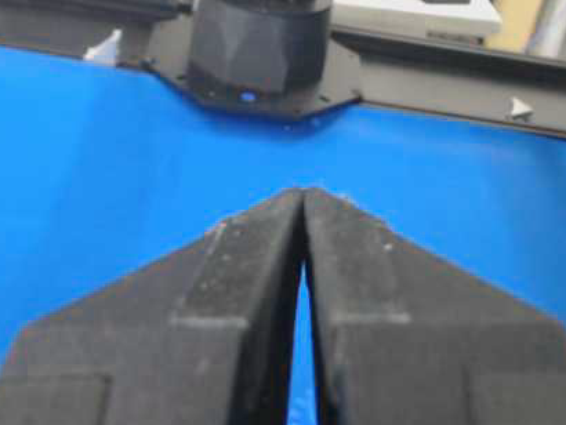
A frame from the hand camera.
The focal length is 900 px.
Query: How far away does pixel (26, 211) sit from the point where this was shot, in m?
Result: 0.624 m
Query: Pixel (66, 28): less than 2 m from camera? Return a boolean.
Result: true
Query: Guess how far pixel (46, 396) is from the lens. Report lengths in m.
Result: 0.074 m
